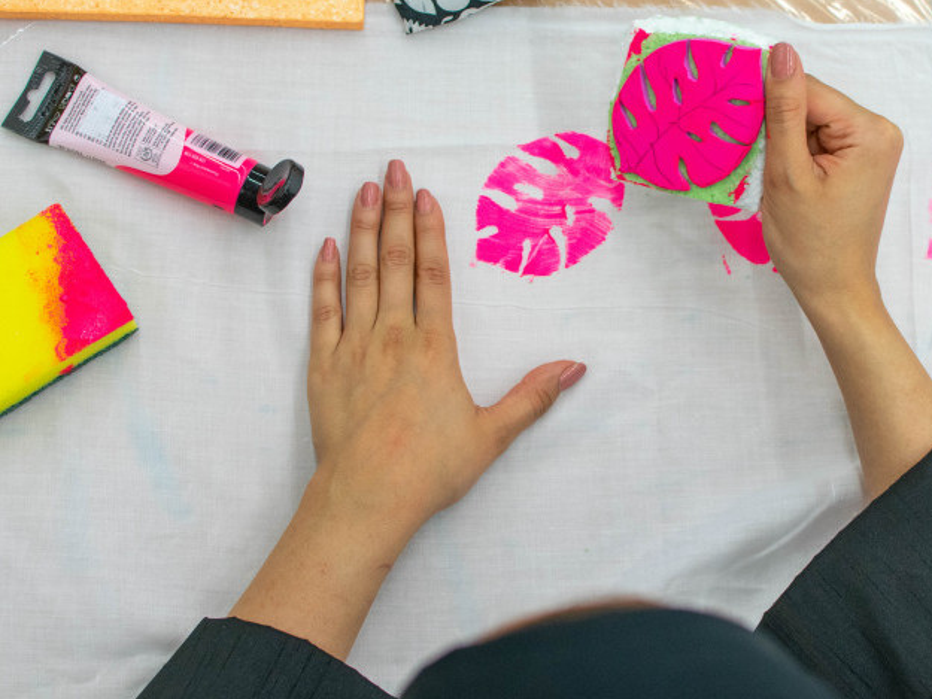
**Question:** From this vantage point, how far off is the foam stamp block near [692, 111]? Reply in plain English.
**Answer:** Estimated at 60.4cm.

**Question:** the foam stamp block near [692, 111] how wide
Reply in plain English.
**Answer:** Something like 9.0cm.

